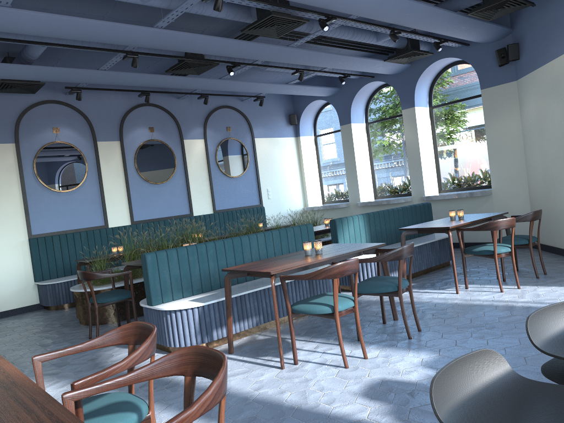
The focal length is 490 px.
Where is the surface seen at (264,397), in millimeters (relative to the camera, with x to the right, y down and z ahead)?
(-116, 1248, 3270)

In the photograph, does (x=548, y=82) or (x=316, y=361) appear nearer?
(x=316, y=361)

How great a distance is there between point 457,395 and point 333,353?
285cm

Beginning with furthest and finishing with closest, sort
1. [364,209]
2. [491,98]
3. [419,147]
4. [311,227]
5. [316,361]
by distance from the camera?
[364,209], [419,147], [491,98], [311,227], [316,361]

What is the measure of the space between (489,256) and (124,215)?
20.3ft

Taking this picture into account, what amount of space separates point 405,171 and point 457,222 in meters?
4.36

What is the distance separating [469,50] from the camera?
325 inches

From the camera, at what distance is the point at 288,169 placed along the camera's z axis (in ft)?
37.6

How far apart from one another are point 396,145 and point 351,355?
703 centimetres

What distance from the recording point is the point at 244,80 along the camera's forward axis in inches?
413

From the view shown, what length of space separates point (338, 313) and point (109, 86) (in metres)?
6.94

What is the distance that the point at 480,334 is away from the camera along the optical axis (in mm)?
4000

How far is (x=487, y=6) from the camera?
20.3ft

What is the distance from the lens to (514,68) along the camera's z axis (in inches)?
304

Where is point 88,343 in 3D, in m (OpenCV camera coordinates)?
(-0.96, 0.66, 2.43)

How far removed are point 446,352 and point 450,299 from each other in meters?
1.68

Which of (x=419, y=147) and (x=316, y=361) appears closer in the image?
(x=316, y=361)

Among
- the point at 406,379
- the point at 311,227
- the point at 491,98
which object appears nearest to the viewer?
the point at 406,379

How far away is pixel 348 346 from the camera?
4.12 m

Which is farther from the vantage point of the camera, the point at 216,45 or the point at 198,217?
the point at 198,217

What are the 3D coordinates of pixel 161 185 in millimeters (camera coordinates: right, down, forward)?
(-2303, -501, 9348)

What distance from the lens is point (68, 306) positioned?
301 inches

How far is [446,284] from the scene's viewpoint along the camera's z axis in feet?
19.7
